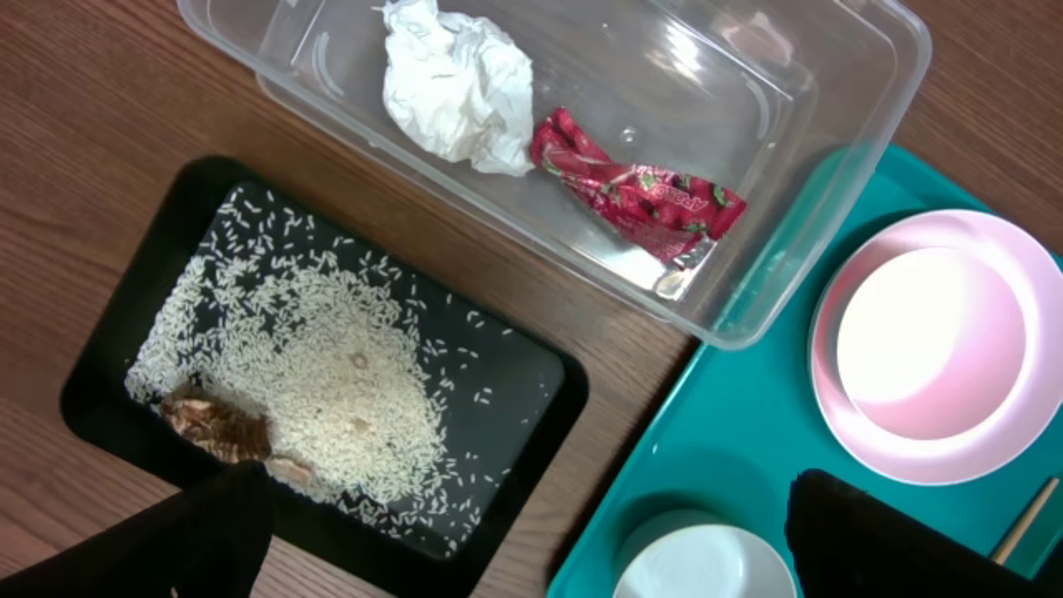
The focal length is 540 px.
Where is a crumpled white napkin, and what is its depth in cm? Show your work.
Pixel: (452, 87)
Endpoints: (382, 90), (532, 87)
Size in the image = √((532 − 382)² + (90 − 87)²) = 150 px
True size ≈ 8.6 cm
Depth = focal length × true size ÷ size in the image = 540 × 8.6 ÷ 150 = 31.0 cm
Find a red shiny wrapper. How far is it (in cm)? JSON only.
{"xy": [640, 191], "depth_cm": 31.5}
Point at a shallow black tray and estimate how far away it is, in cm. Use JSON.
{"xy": [100, 401], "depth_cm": 33.3}
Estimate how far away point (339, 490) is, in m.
0.36
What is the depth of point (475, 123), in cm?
30.5
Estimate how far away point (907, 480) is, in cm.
36.1
